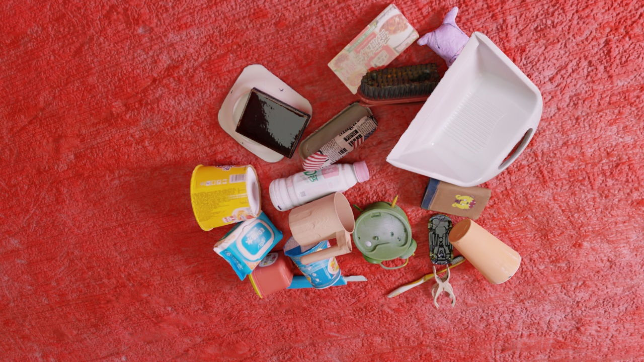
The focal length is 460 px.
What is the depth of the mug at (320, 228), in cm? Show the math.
Edge pixels: (291, 234), (353, 214)
True size: about 12.5 cm
Apparent size = sqrt((353 - 291)^2 + (234 - 214)^2) = 65 px
Distance = focal length * true size / apparent size = 460 * 12.5 / 65 = 88.5 cm
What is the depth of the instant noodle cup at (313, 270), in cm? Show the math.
Edge pixels: (291, 237), (332, 285)
True size: about 13.5 cm
Apparent size = sqrt((332 - 291)^2 + (285 - 237)^2) = 63 px
Distance = focal length * true size / apparent size = 460 * 13.5 / 63 = 98.6 cm
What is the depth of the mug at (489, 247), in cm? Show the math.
Edge pixels: (451, 229), (514, 274)
True size: about 14.8 cm
Apparent size = sqrt((514 - 451)^2 + (274 - 229)^2) = 77 px
Distance = focal length * true size / apparent size = 460 * 14.8 / 77 = 88.4 cm
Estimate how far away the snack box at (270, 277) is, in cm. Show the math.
Edge pixels: (251, 283), (291, 264)
True size: about 9.8 cm
Apparent size = sqrt((291 - 251)^2 + (283 - 264)^2) = 44 px
Distance = focal length * true size / apparent size = 460 * 9.8 / 44 = 102.5 cm
